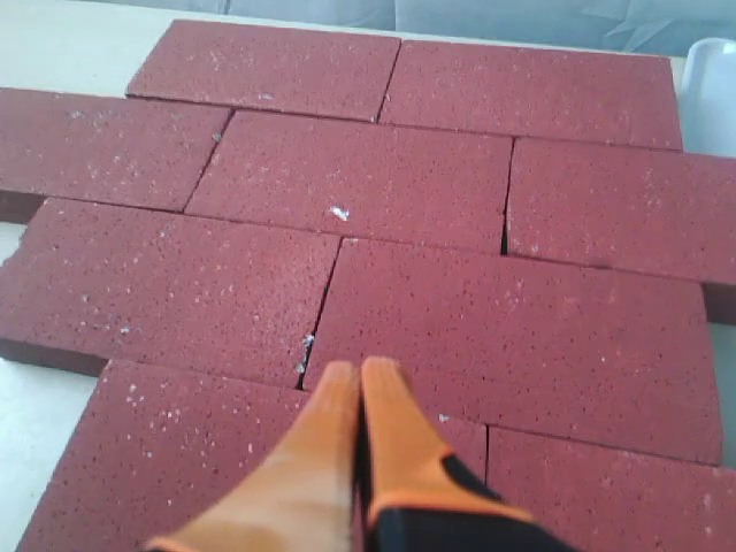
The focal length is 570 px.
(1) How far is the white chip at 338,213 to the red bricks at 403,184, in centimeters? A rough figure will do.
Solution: 6 centimeters
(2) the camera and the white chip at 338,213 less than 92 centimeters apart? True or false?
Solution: true
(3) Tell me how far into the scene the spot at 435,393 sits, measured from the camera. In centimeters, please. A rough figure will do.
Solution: 34 centimeters
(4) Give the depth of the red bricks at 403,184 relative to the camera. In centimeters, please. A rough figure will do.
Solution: 43 centimeters
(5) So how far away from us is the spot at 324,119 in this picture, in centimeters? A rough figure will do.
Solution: 48 centimeters
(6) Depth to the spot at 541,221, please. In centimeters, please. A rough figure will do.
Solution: 40 centimeters
